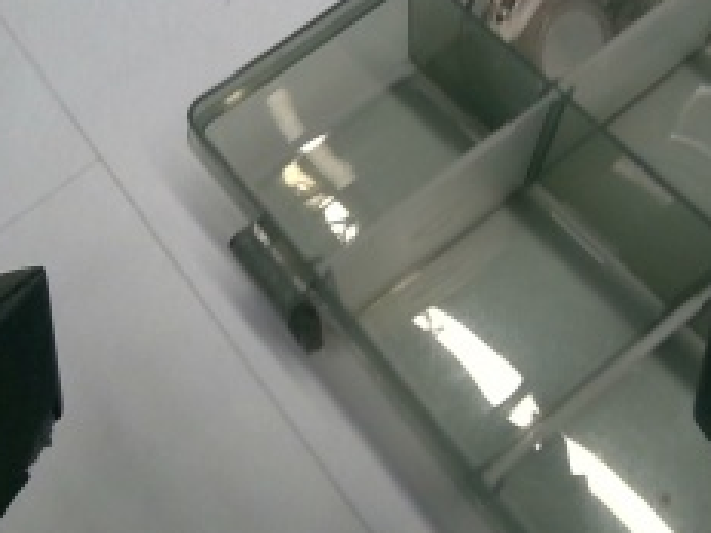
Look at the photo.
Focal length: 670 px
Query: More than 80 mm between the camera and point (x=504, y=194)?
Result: Yep.
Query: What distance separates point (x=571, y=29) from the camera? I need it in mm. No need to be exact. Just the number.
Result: 165
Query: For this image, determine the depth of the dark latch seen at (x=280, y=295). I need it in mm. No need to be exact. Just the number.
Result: 143
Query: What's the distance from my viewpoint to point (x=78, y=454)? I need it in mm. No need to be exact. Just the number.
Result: 163
